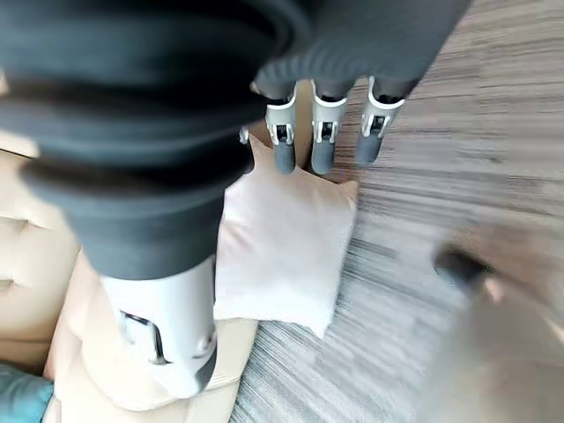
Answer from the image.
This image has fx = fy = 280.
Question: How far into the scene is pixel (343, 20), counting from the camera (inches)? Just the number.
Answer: 2.7

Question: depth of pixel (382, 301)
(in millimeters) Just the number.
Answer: 624

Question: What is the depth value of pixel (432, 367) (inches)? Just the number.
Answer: 21.4

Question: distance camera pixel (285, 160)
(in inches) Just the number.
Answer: 6.7

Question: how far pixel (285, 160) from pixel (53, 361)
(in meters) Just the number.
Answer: 0.931

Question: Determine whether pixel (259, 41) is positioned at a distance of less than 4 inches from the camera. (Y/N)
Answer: Y

